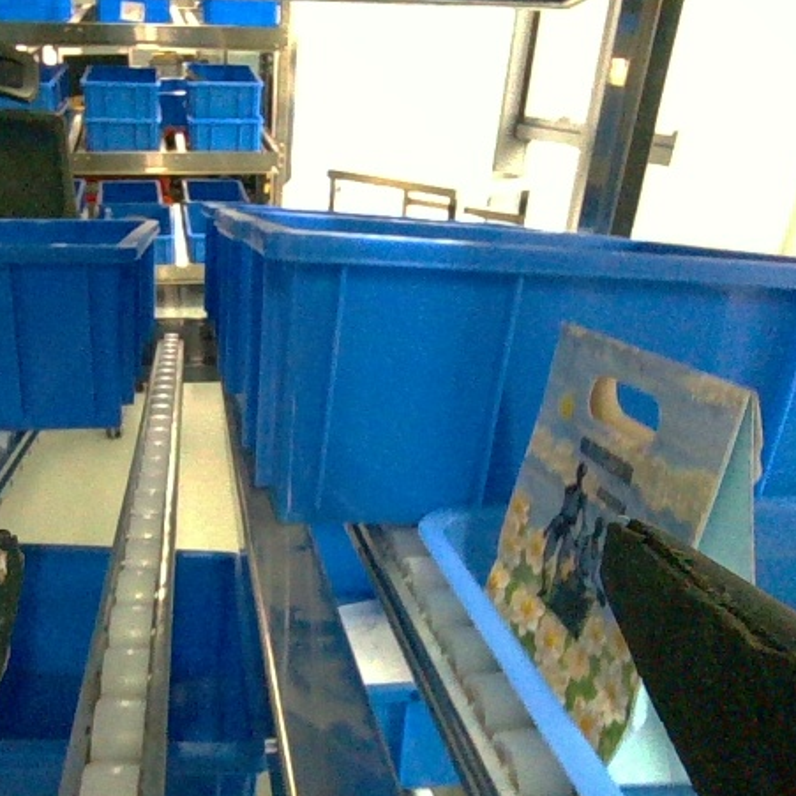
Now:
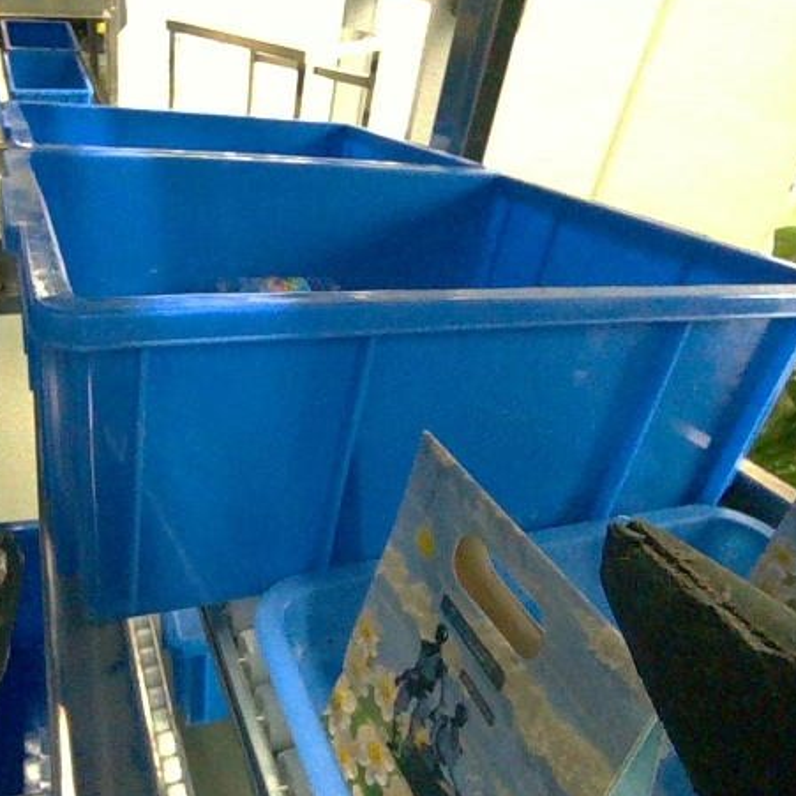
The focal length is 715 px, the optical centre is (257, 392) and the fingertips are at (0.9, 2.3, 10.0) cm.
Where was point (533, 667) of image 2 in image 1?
[653, 446]
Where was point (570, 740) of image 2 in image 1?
[683, 478]
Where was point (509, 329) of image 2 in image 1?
[643, 281]
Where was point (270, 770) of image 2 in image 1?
[434, 644]
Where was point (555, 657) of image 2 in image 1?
[669, 425]
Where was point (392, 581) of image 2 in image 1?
[540, 453]
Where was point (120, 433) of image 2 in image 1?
[321, 337]
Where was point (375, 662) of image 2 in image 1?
[526, 528]
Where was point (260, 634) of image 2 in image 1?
[427, 540]
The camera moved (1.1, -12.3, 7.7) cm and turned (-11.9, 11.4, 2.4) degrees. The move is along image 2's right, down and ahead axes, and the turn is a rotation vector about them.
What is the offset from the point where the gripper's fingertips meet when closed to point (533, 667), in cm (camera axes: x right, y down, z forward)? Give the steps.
Match in image 1: (653, 446)
Lens distortion: small
With the camera's turn undone = (653, 446) rotated by (11.9, -11.4, -2.4) degrees = (484, 285)
Shift in y = 285 − 667 = -382 px
Pixels from centre = 285 − 392 = -107 px
Depth = (focal length × move down − pixels from centre × move ahead) ÷ shift = (715 × (-12.3) − (-107) × 7.7) ÷ (-382) = (-8794.5 − (-823.9)) ÷ (-382) = -7970.6 ÷ (-382) = 20.9 cm
Right of the camera = (x − centre x) × depth ÷ focal length = (533 − 257) × 20.9 ÷ 715 = 8.1 cm
Down from the camera = (y − centre y) × depth ÷ focal length = (667 − 392) × 20.9 ÷ 715 = 8.0 cm
Offset = (right, down, depth) − fingertips = (8.1, 8.0, 20.9) − (0.9, 2.3, 10.0) = (7.2, 5.7, 10.9) cm
Between the fingers? no
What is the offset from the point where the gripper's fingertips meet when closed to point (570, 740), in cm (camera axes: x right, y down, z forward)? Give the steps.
Match in image 1: (683, 478)
Lens distortion: small
With the camera's turn undone = (683, 478) rotated by (11.9, -11.4, -2.4) degrees = (508, 314)
Shift in y = 314 − 740 = -426 px
Pixels from centre = 314 − 392 = -78 px
Depth = (focal length × move down − pixels from centre × move ahead) ÷ shift = (715 × (-12.3) − (-78) × 7.7) ÷ (-426) = (-8794.5 − (-600.6)) ÷ (-426) = -8193.9 ÷ (-426) = 19.2 cm
Right of the camera ≈ 8.5 cm
Down from the camera ≈ 9.5 cm
Offset = (right, down, depth) − fingertips = (8.5, 9.5, 19.2) − (0.9, 2.3, 10.0) = (7.6, 7.2, 9.2) cm
Between the fingers? no
